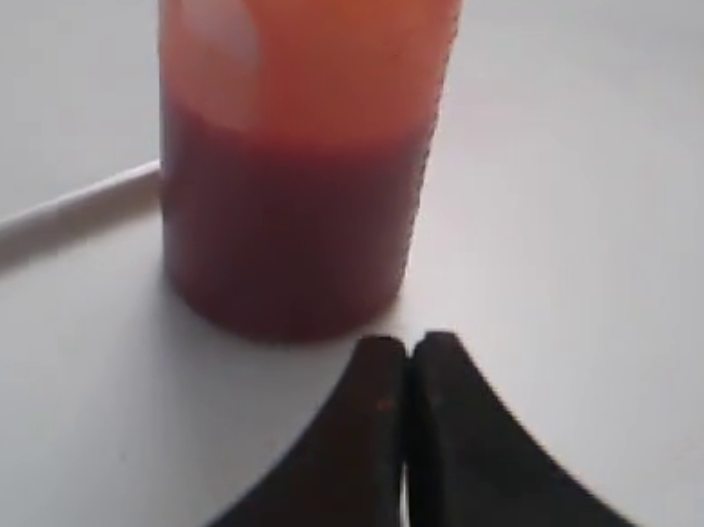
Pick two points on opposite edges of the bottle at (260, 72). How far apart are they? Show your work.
Real size ≈ 6.3 cm
Endpoints: (161, 72), (444, 72)
Size in the image = 444 - 161 = 283 px
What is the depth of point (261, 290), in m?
0.219
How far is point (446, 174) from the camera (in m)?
0.307
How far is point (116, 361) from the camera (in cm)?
22.4
